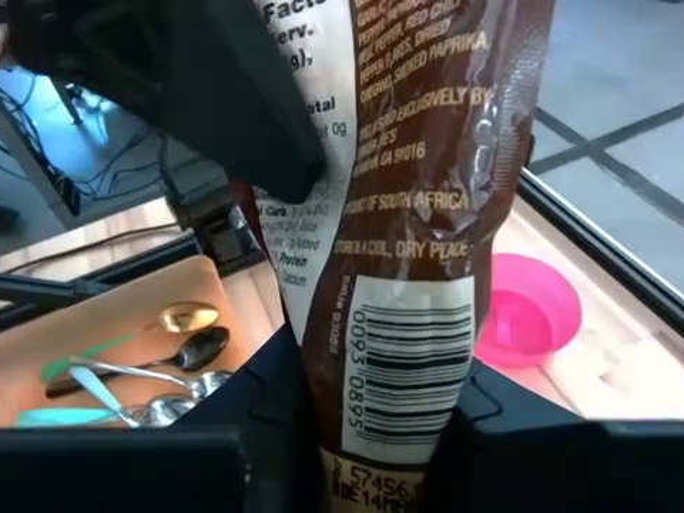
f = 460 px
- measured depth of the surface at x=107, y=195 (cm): 167.0
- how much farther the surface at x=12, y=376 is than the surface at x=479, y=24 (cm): 41.1
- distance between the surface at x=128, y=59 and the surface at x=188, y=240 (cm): 51.0
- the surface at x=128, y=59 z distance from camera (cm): 8.8
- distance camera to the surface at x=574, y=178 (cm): 185.5
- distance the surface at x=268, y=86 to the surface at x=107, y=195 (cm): 183.0
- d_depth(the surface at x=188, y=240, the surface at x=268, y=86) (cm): 50.8
